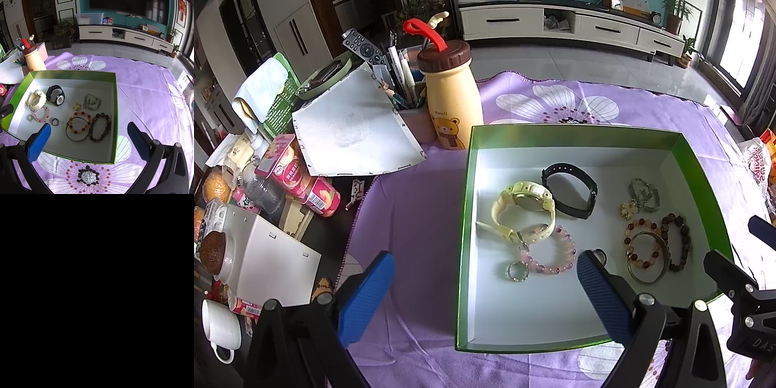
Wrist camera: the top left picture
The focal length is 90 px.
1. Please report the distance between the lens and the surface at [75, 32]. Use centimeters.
142.9 centimeters
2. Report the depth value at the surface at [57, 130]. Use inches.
8.1 inches
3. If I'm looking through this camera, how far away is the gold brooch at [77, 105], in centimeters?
23.9 centimeters
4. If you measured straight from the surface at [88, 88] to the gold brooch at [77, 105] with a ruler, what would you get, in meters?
0.070 meters
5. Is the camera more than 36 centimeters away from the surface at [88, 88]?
nope
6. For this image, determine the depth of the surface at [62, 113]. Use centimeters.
23.5 centimeters
